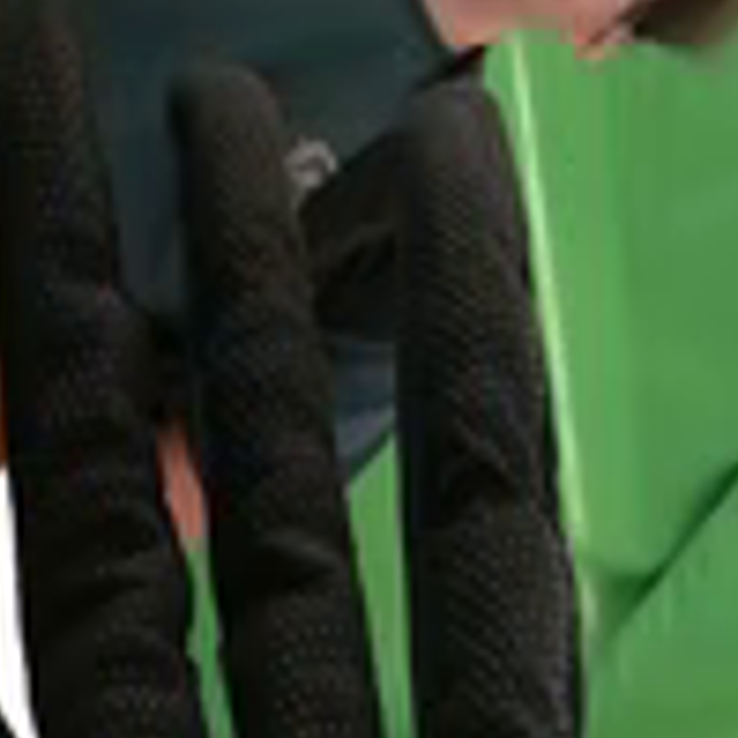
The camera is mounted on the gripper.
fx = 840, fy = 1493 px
I want to know how far the point at x=510, y=70 is from the camera. No need to be exact. Spell it out.
=> One hundred forty-six centimetres.
More than 310 centimetres between the camera and the point at x=726, y=428? (yes/no)
=> No.
camera to the point at x=674, y=458 distance pls
No need to be exact. Spell it out.
=> One hundred forty-five centimetres.
